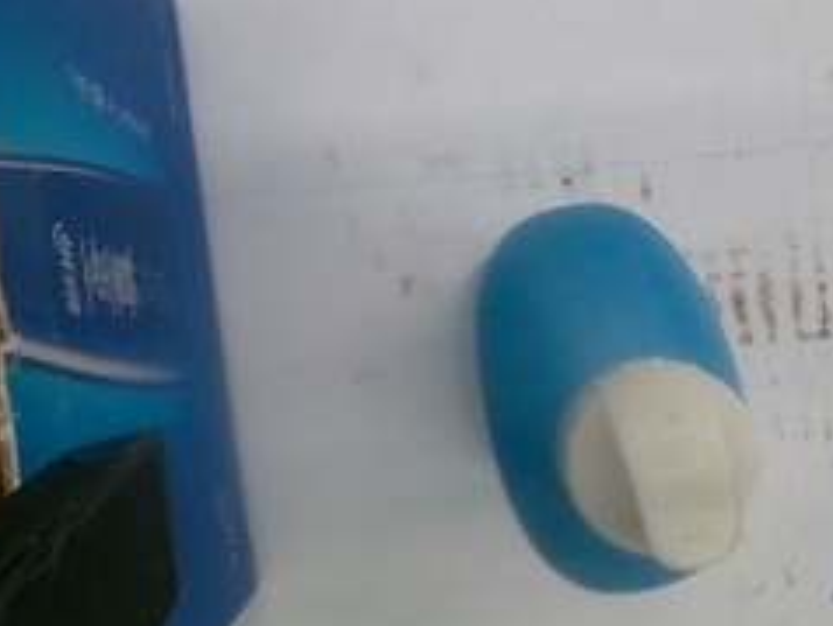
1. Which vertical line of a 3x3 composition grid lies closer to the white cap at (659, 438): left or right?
Right
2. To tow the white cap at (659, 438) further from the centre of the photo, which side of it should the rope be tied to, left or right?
Right
